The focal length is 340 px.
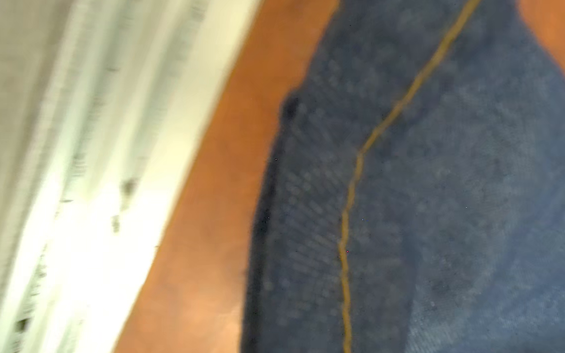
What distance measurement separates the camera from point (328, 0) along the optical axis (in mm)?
159

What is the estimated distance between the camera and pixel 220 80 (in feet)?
0.607

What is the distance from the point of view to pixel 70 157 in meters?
0.222

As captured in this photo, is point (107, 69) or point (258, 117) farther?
point (107, 69)

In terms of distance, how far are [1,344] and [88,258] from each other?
93mm

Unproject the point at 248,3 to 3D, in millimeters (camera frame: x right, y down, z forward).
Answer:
(-15, -79, 179)

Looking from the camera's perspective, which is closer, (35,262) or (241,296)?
(241,296)

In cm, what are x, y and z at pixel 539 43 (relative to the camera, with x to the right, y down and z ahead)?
(12.7, -6.2, 15.5)

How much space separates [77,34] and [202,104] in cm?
7.5

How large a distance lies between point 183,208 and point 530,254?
0.608 ft

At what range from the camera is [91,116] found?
219 millimetres

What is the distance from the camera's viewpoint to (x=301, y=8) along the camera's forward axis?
160mm

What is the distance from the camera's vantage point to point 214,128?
0.171 metres

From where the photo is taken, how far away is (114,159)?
8.11 inches

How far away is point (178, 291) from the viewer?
0.185 metres

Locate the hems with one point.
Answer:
(304, 264)

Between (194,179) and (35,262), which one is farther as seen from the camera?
(35,262)

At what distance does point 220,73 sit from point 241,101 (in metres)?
0.026
